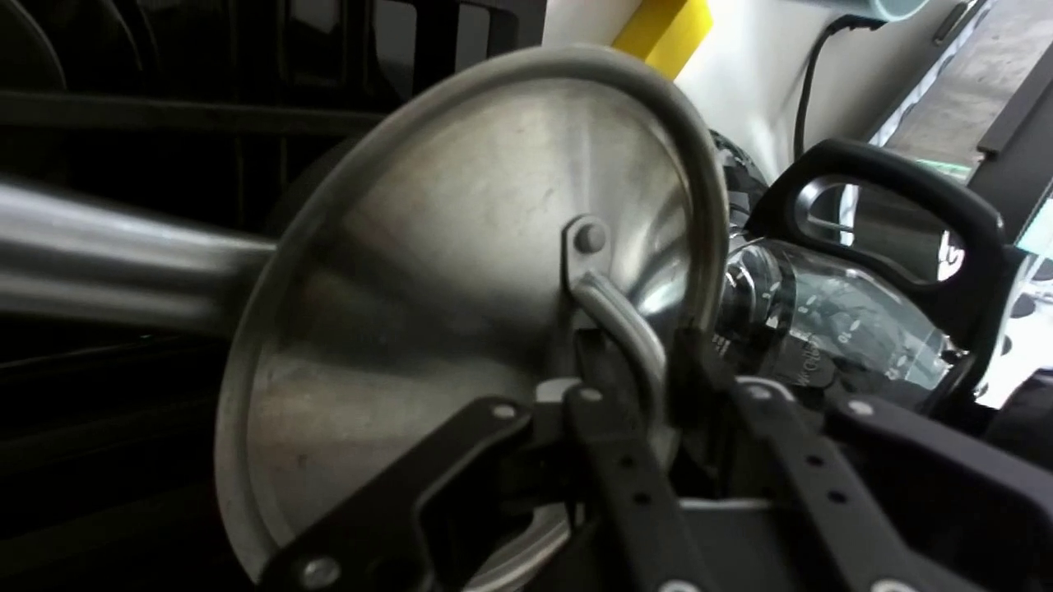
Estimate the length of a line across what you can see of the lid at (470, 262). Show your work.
Real size ≈ 15.2 cm
Opposite edges: (220, 400), (706, 133)
Apparent size = √((706 - 220)² + (400 - 133)²) = 555 px
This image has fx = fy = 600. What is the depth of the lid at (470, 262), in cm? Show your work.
Distance from the camera = focal length × real size / apparent size = 600 × 15.2 / 555 = 16.4 cm
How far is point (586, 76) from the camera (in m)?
0.154
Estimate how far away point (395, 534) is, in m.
0.088
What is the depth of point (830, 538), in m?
0.078
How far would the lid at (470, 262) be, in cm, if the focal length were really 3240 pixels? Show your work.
Distance from the camera = focal length × real size / apparent size = 3240 × 15.2 / 555 = 88.7 cm
